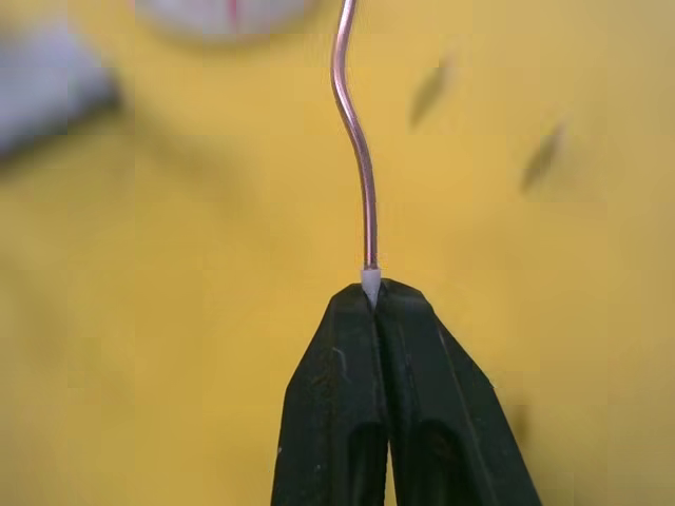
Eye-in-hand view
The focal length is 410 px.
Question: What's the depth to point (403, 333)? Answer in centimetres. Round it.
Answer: Approx. 7 cm

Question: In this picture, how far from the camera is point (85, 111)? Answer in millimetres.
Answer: Approx. 199 mm

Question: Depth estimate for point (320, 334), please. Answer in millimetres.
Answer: Approx. 75 mm

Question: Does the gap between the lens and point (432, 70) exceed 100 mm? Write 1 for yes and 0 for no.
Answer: 1

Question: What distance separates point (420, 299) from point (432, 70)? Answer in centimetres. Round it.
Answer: Approx. 18 cm

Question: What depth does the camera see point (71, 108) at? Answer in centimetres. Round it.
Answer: Approx. 20 cm

